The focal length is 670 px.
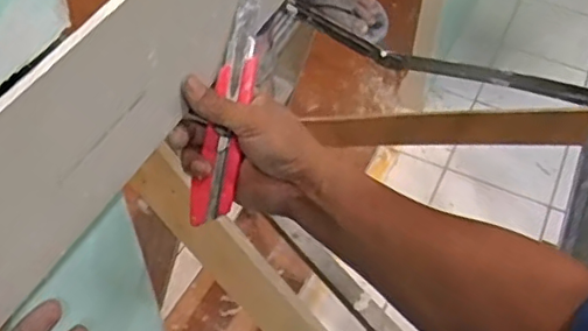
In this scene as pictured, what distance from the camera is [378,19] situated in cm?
98.3

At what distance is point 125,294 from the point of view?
603mm

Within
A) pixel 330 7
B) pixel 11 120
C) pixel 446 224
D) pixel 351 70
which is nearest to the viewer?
pixel 11 120

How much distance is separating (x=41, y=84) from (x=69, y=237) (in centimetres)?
10.2

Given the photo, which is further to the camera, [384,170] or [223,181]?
[384,170]

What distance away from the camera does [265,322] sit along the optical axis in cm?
99.0

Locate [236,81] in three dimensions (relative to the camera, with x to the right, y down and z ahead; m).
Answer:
(-0.046, -0.067, 0.538)

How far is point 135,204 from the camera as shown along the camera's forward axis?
3.256 feet

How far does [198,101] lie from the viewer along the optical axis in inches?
19.83

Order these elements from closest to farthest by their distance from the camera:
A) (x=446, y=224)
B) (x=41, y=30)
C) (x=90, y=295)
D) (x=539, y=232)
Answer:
(x=41, y=30) < (x=446, y=224) < (x=90, y=295) < (x=539, y=232)

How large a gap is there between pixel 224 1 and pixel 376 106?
1680mm

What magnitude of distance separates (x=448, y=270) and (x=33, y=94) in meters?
0.301

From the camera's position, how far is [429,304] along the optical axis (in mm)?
478

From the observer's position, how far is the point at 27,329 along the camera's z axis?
1.407 ft

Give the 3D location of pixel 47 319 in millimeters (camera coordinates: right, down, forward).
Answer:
(-156, 98, 433)

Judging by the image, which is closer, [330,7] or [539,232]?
[330,7]

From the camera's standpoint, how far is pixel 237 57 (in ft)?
1.766

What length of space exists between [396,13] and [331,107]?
72.3 cm

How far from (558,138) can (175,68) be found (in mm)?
814

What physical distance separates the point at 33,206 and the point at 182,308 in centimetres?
119.2

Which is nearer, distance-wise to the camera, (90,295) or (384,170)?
(90,295)

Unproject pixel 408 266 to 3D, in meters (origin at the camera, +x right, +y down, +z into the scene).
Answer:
(0.085, 0.074, 0.491)

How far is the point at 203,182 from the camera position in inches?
20.94
